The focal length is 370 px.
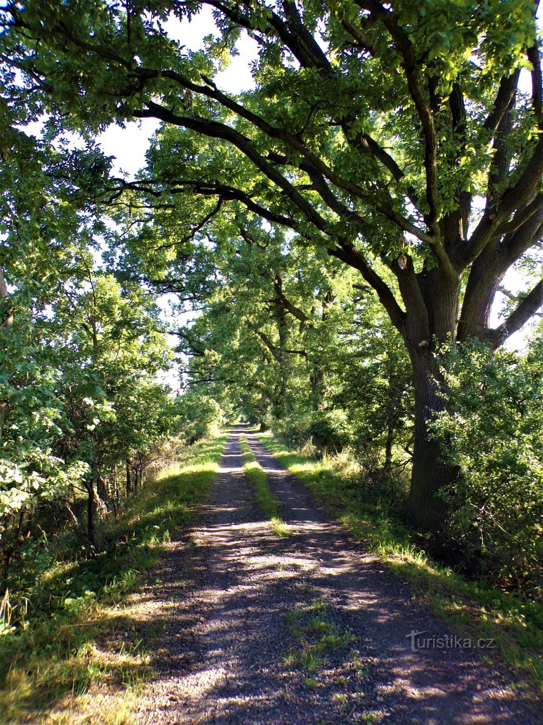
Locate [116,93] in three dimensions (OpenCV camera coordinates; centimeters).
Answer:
(-213, -369, 507)

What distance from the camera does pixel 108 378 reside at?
8117mm

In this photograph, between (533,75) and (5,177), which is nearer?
(5,177)

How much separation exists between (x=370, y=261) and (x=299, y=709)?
47.6ft

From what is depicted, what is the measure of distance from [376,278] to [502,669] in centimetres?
633

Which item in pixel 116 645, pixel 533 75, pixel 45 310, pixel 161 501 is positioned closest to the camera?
pixel 116 645

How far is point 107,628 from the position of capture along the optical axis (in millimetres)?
3975

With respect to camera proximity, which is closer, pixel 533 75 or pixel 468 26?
pixel 468 26

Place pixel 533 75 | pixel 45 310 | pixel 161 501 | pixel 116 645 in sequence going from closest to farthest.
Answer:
1. pixel 116 645
2. pixel 45 310
3. pixel 533 75
4. pixel 161 501

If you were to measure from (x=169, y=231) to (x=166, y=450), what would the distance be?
10357 mm

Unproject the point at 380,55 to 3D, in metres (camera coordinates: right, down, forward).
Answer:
(1.43, -4.02, 4.84)

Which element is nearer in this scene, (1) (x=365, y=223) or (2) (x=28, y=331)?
(2) (x=28, y=331)

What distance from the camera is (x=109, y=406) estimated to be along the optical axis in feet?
15.5

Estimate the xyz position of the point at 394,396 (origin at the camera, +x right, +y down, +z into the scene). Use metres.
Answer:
(3.37, 0.93, 10.13)

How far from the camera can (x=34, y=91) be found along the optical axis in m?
5.69

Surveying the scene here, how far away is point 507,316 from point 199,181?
8721 millimetres

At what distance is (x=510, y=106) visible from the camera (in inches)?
282

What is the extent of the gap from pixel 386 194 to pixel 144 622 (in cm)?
698

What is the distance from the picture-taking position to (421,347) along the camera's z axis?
299 inches

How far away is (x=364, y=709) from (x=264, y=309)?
17.2 meters

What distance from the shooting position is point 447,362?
244 inches

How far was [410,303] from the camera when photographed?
307 inches

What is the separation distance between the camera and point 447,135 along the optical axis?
6188 millimetres
